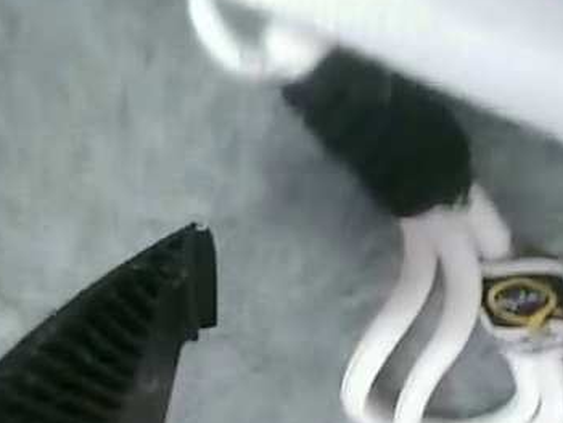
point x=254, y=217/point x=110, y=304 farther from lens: point x=254, y=217
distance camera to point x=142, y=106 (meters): 0.123
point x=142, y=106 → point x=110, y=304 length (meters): 0.034
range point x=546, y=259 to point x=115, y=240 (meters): 0.081
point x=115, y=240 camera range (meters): 0.145
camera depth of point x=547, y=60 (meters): 0.111
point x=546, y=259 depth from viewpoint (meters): 0.136
